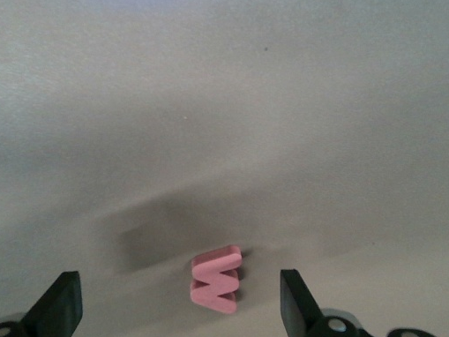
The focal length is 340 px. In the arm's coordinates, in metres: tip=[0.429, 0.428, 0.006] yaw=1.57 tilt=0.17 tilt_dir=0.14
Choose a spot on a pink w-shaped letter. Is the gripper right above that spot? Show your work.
Pink w-shaped letter: at (214, 282)
Where the gripper would land: (182, 263)
Offset right in the picture ≈ 0.016 m
Offset up in the picture ≈ -0.007 m
Picture right, in the arm's axes = (cos(yaw), sin(yaw)) = (cos(1.57), sin(1.57)) = (0.001, 1.000)
Picture up, in the arm's axes = (-sin(yaw), cos(yaw)) = (-1.000, 0.001)
Move = offset right · picture right + offset up · picture up = 0.016 · (0.001, 1.000) + (-0.007) · (-1.000, 0.001) = (0.007, 0.016) m
New position = tip + move = (0.429, 0.428) + (0.007, 0.016) = (0.436, 0.444) m
Distance to move = √(0.007² + 0.016²) = 0.017 m
Lined up (within 0.02 m)? 0.017 < 0.02, so yes
